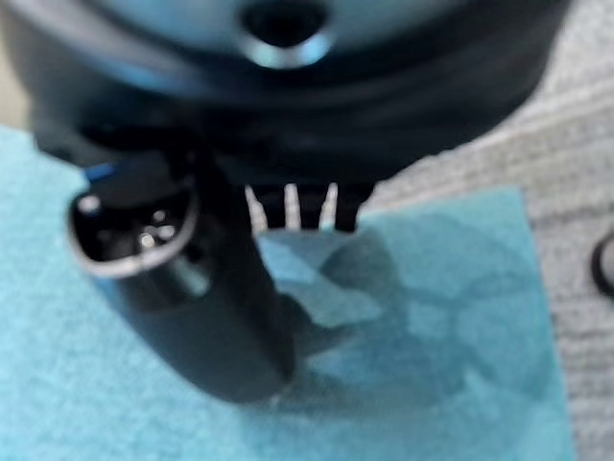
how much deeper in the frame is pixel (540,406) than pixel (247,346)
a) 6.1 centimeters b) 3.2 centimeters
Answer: a
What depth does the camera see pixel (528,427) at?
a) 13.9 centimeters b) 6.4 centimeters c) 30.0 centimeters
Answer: a
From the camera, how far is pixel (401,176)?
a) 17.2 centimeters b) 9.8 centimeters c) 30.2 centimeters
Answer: c
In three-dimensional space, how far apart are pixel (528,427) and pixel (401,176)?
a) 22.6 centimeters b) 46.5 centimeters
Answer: a
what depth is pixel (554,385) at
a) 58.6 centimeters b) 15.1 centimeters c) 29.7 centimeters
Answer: b
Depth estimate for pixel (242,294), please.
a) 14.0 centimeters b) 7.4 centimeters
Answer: b
